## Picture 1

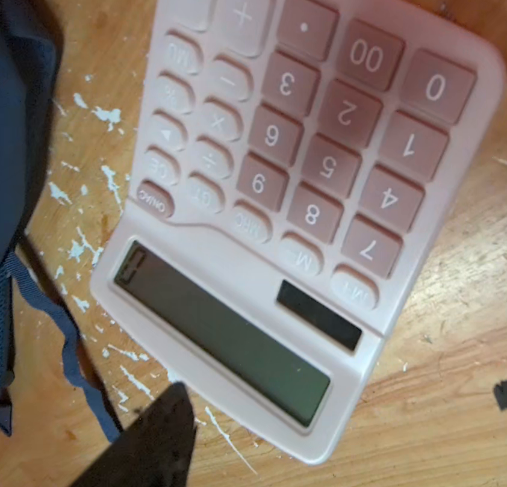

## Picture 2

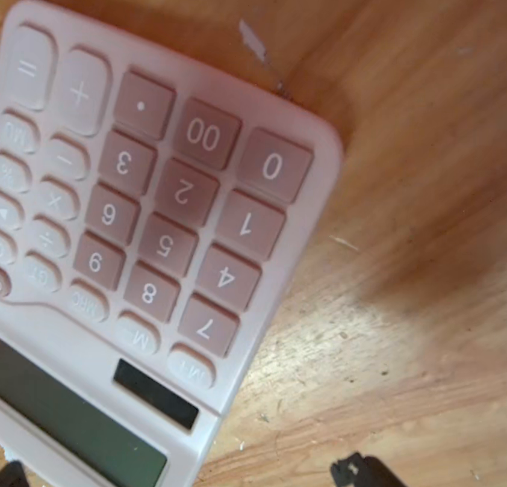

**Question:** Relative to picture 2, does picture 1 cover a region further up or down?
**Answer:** down

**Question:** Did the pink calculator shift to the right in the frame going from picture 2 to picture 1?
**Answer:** yes

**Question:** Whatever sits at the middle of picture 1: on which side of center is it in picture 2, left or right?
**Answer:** left

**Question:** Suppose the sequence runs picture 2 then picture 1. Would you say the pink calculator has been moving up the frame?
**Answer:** yes

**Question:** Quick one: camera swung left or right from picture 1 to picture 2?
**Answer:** right

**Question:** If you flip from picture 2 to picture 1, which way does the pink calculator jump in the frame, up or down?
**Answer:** up

